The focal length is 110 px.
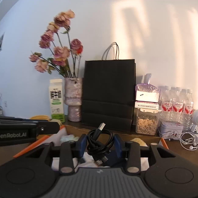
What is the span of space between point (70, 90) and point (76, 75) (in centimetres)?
8.3

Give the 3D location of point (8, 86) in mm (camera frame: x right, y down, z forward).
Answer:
(-1166, -188, 1108)

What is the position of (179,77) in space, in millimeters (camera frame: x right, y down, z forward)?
(418, -125, 475)

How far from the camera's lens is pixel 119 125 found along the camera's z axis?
20.04 inches

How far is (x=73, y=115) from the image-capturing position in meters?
0.614

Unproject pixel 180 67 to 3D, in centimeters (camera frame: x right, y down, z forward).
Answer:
(42.3, -17.7, 46.7)

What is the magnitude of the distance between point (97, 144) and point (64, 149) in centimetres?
5.8

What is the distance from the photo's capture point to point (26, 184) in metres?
0.034

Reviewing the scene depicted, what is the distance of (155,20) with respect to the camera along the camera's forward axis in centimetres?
47.1

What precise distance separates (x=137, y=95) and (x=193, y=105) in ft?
1.042

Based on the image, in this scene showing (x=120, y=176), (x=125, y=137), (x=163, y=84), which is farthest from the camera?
(x=163, y=84)

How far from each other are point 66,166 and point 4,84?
1.700 metres

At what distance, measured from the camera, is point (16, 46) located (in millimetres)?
966

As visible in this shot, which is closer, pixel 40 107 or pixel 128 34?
pixel 128 34

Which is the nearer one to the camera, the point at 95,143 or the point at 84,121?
the point at 95,143

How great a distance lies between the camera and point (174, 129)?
39.7cm

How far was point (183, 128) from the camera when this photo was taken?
0.444m

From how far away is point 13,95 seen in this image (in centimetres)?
106.3

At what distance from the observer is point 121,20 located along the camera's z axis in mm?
544

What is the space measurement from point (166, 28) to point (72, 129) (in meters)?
0.690

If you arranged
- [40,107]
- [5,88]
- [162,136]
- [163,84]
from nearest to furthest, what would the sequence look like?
[162,136] → [163,84] → [40,107] → [5,88]

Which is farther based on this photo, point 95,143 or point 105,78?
point 105,78

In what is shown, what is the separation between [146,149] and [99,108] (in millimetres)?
459
